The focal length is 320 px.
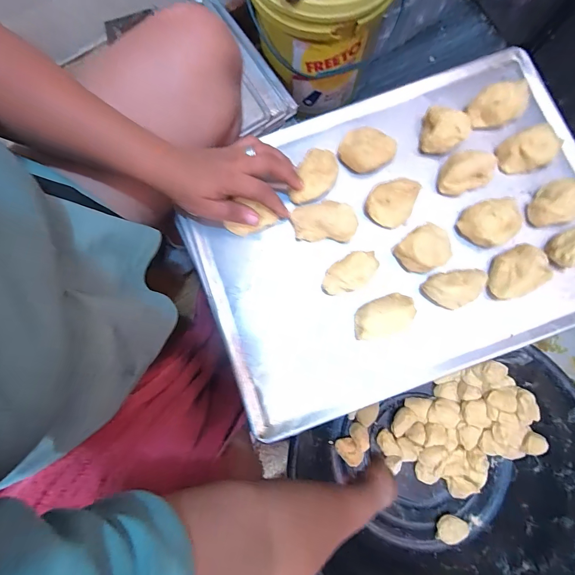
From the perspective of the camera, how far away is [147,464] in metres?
0.336

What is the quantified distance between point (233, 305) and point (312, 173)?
0.171 metres

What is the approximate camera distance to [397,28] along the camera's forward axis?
79.8 centimetres

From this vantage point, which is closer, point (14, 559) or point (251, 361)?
point (14, 559)

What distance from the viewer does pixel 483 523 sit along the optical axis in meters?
0.685

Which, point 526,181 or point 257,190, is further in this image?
point 526,181

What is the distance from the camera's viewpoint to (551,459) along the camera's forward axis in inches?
25.06

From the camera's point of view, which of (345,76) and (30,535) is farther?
(345,76)

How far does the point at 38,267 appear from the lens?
0.227 metres

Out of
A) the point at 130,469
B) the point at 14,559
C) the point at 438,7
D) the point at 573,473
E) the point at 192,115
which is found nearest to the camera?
the point at 14,559

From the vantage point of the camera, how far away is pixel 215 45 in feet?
1.347

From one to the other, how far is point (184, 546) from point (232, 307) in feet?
0.677

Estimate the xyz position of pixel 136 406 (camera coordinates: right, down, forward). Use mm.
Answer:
(-176, 138, 374)

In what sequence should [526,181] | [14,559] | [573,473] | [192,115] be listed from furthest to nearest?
[573,473] → [192,115] → [526,181] → [14,559]

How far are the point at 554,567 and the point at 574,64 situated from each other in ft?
3.258

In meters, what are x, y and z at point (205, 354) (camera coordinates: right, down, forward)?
(-0.146, 0.120, 0.576)

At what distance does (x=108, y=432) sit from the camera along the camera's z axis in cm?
34.4

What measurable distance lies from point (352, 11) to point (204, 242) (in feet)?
1.597

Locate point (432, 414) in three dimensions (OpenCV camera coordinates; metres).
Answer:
(0.313, 0.274, 0.690)

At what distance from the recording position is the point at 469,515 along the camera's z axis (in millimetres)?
688

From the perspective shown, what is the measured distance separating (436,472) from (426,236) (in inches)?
22.98

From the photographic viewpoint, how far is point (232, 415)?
48.0 centimetres

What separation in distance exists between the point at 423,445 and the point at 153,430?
1.860ft
